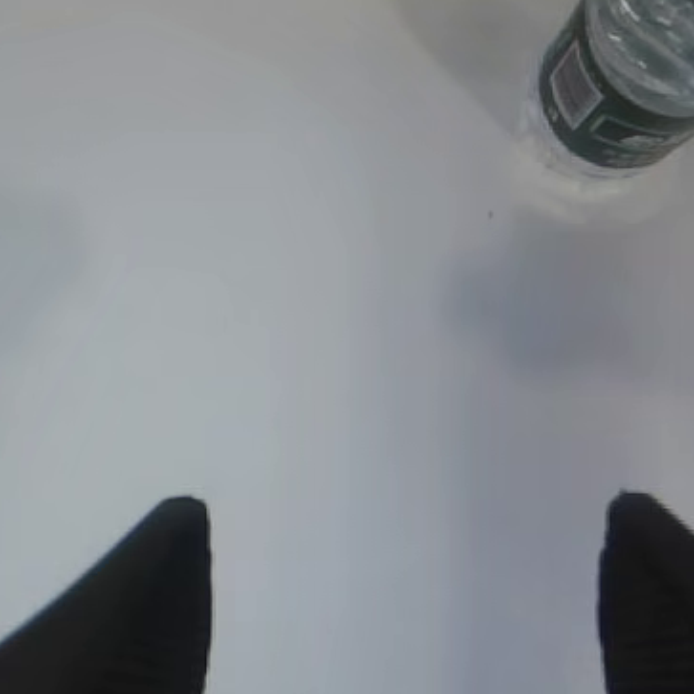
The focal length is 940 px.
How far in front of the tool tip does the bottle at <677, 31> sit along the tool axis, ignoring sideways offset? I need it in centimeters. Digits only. 17.2
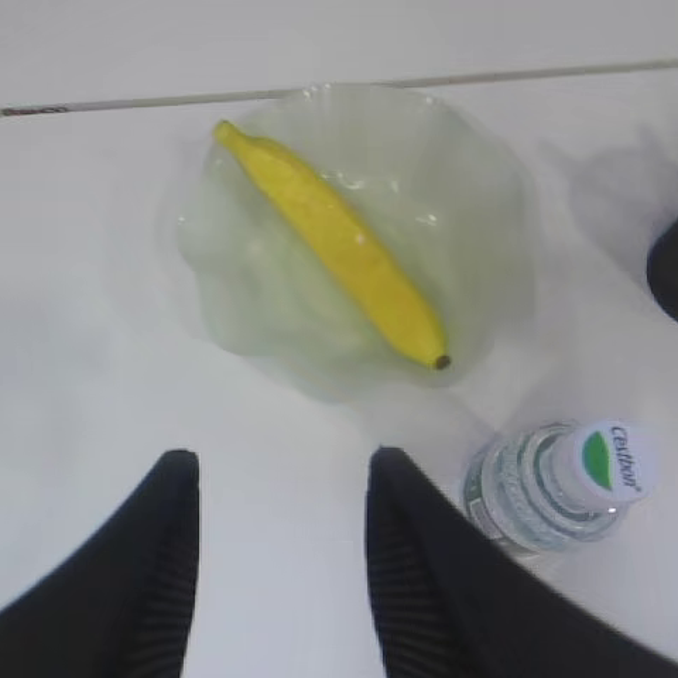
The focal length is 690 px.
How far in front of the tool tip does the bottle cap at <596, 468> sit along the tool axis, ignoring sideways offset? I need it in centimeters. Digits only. 11.8
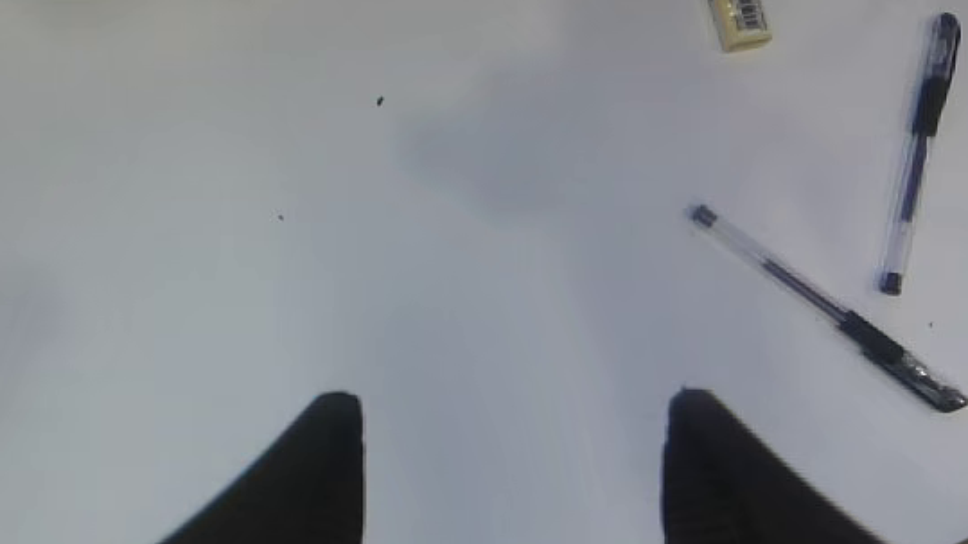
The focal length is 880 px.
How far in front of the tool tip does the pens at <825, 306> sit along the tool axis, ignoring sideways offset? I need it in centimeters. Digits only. 26.3
